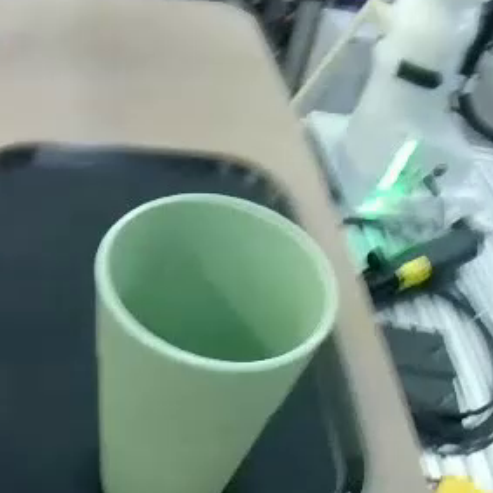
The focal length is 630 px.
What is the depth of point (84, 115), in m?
0.583
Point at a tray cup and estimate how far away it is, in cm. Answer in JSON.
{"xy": [208, 363], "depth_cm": 19.4}
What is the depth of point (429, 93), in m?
0.648
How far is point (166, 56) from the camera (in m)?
0.698
